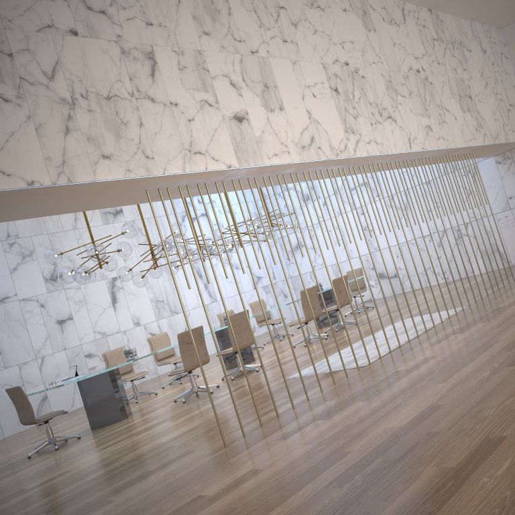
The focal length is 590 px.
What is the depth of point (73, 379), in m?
8.45
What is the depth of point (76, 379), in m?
8.39
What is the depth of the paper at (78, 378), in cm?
839.2
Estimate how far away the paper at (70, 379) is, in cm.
853.9
